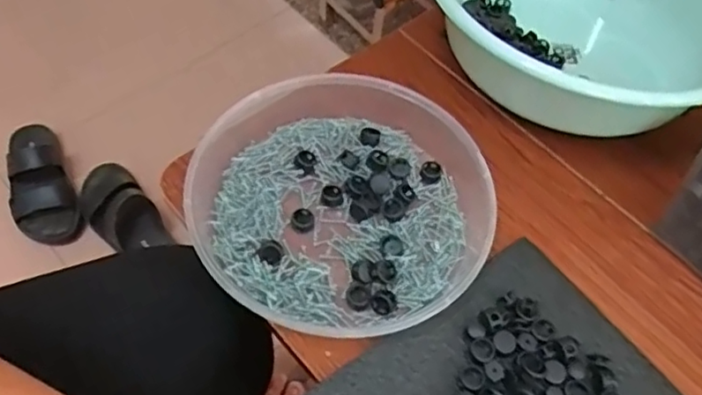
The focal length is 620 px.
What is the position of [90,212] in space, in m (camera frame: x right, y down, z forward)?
(-0.429, 0.025, 1.026)

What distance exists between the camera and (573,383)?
42.3 centimetres

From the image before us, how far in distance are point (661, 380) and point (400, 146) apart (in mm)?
267

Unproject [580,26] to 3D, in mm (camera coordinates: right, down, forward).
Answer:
(251, -186, 681)

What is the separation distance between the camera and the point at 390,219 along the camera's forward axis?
0.49 metres

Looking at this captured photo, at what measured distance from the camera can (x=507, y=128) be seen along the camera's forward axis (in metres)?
0.59

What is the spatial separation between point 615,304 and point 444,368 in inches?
6.30

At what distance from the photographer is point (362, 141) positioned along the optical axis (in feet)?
1.76

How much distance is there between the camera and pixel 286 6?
4.870 feet

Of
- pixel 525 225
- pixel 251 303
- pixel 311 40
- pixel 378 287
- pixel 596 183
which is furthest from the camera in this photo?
pixel 311 40

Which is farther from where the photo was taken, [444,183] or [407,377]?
[444,183]

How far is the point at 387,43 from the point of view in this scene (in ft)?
2.02

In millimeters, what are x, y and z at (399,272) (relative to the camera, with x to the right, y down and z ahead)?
(36, 56, 463)

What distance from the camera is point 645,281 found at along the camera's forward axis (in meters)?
0.51

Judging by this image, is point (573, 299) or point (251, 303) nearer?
point (251, 303)

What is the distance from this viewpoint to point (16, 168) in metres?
1.03

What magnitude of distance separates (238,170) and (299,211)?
62 mm

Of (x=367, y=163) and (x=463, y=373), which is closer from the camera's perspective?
(x=463, y=373)

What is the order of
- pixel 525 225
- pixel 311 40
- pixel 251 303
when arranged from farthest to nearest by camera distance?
pixel 311 40 → pixel 525 225 → pixel 251 303

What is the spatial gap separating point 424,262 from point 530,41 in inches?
11.84

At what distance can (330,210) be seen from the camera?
19.56 inches

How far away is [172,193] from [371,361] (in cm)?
20.7

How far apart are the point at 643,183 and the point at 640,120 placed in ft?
0.19
